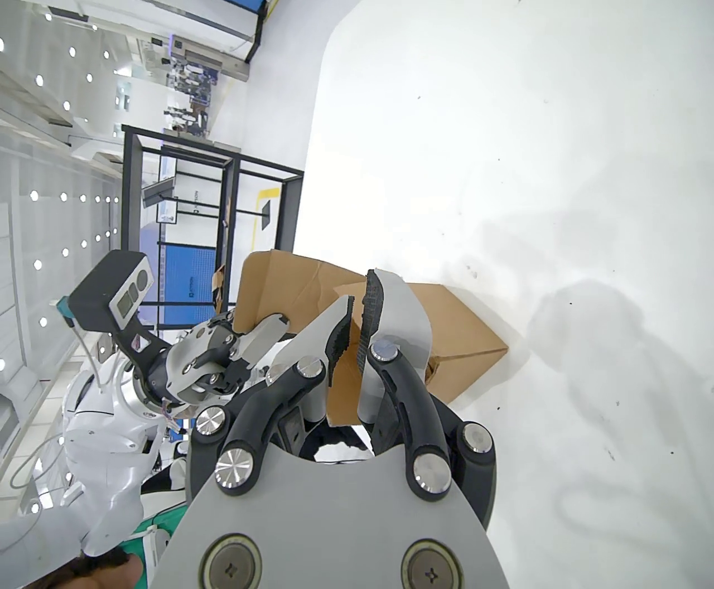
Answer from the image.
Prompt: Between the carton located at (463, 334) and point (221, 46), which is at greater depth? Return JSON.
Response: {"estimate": "point (221, 46)"}

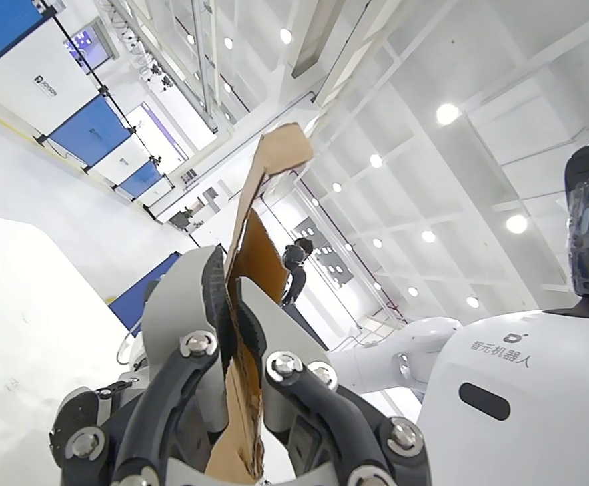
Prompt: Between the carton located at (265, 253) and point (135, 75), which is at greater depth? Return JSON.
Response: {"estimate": "point (135, 75)"}

